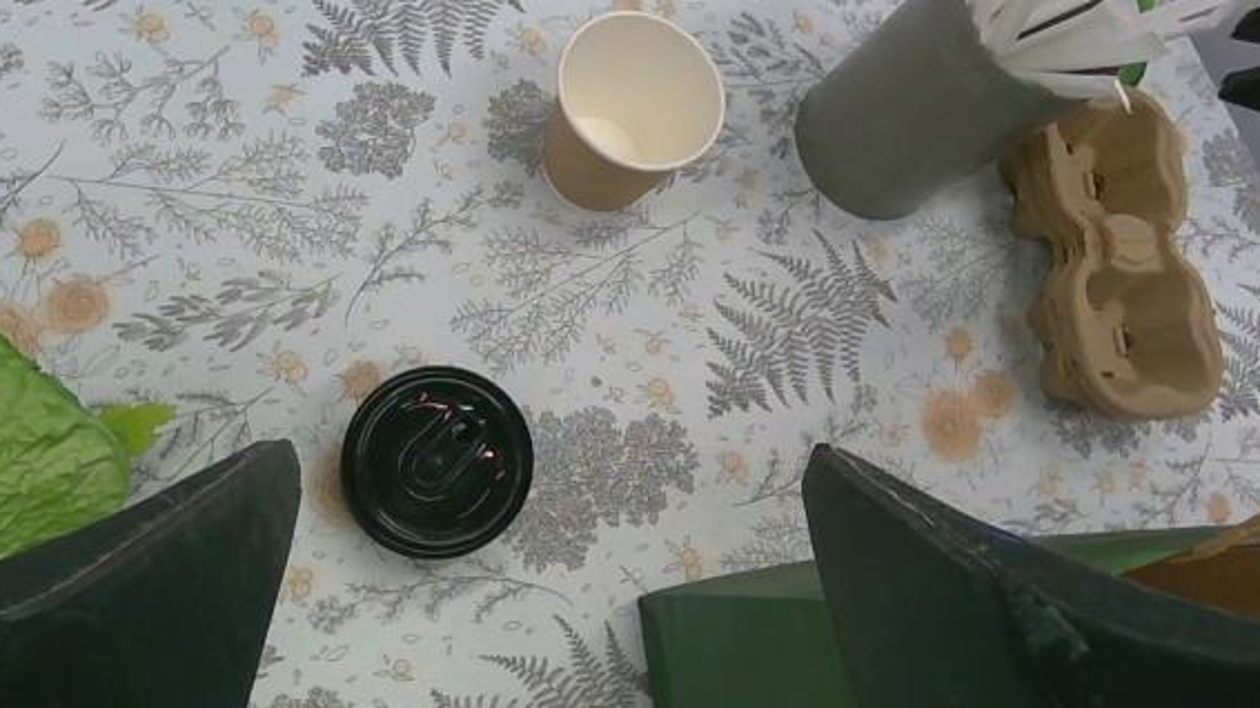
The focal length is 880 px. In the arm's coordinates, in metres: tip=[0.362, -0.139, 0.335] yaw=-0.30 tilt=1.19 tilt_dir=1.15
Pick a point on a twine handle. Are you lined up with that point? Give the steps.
Twine handle: at (1232, 539)
Spot straight below the gripper: (382, 567)
Offset right in the picture ≈ 0.225 m
Offset up in the picture ≈ -0.003 m
Picture right, in the arm's axes = (cos(yaw), sin(yaw)) = (cos(-0.30), sin(-0.30)) = (0.955, -0.296)
Picture up, in the arm's axes = (-sin(yaw), cos(yaw)) = (0.296, 0.955)
Move = offset right × picture right + offset up × picture up = 0.225 × (0.955, -0.296) + (-0.003) × (0.296, 0.955) = (0.214, -0.069) m
New position = tip + move = (0.362, -0.139) + (0.214, -0.069) = (0.576, -0.208) m
Distance to move = √(0.214² + (-0.069)²) = 0.225 m
Lined up (within 0.02 m)? 0.225 ≥ 0.02, so no
